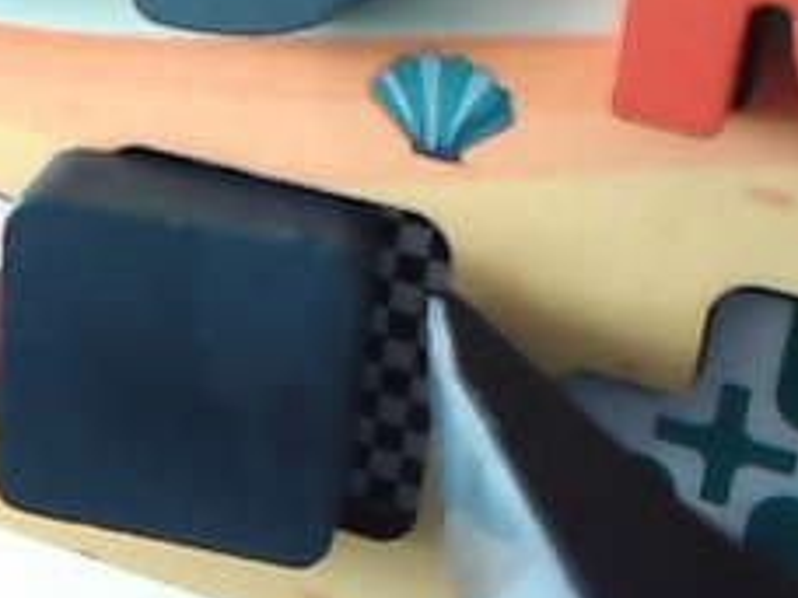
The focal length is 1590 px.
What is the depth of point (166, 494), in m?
0.146
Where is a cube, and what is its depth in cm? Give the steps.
Pixel: (190, 347)
Edges: (145, 532), (212, 168)
Size in pixels = √((212 - 145)² + (532 - 168)²) = 370 px
Physical size ≈ 3.4 cm
Distance = focal length × physical size / size in pixels = 1590 × 3.4 / 370 = 14.6 cm
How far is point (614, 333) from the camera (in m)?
0.138
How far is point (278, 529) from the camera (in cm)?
14.5
